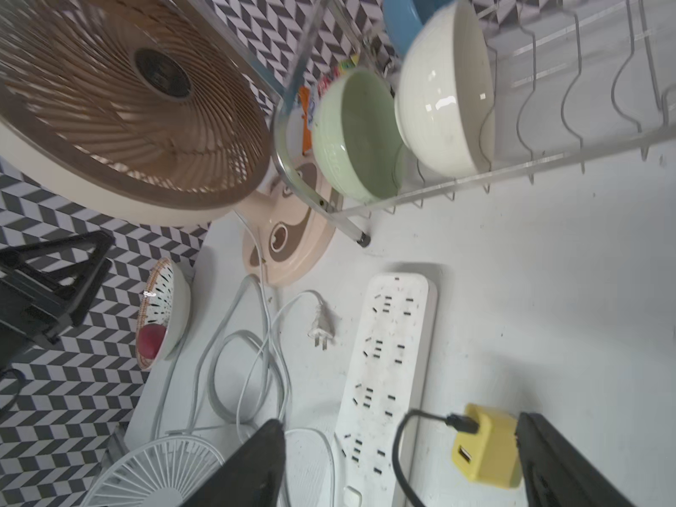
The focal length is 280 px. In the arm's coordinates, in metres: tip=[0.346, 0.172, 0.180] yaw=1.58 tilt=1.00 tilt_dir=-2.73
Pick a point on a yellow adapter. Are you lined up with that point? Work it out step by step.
Yellow adapter: at (487, 443)
Going straight down, the gripper lands at: (472, 412)
Offset right in the picture ≈ 0.008 m
Offset up in the picture ≈ -0.016 m
Picture right, in the arm's axes = (cos(yaw), sin(yaw)) = (cos(1.58), sin(1.58)) = (-0.009, 1.000)
Picture up, in the arm's axes = (-sin(yaw), cos(yaw)) = (-1.000, -0.009)
Move = offset right · picture right + offset up · picture up = 0.008 · (-0.009, 1.000) + (-0.016) · (-1.000, -0.009) = (0.016, 0.008) m
Goal = tip + move = (0.346, 0.172) + (0.016, 0.008) = (0.362, 0.180) m
Distance to move = √(0.016² + 0.008²) = 0.018 m
Lined up (within 0.02 m)? 0.018 < 0.02, so yes
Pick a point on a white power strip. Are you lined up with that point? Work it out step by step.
White power strip: at (393, 352)
Going straight down, the gripper lands at: (472, 412)
Offset right in the picture ≈ -0.071 m
Offset up in the picture ≈ 0.044 m
Picture right, in the arm's axes = (cos(yaw), sin(yaw)) = (cos(1.58), sin(1.58)) = (-0.009, 1.000)
Picture up, in the arm's axes = (-sin(yaw), cos(yaw)) = (-1.000, -0.009)
Move = offset right · picture right + offset up · picture up = -0.071 · (-0.009, 1.000) + 0.044 · (-1.000, -0.009) = (-0.043, -0.071) m
Goal = tip + move = (0.346, 0.172) + (-0.043, -0.071) = (0.303, 0.101) m
Distance to move = √((-0.043)² + (-0.071)²) = 0.083 m
Lined up (within 0.02 m)? 0.083 ≥ 0.02, so no
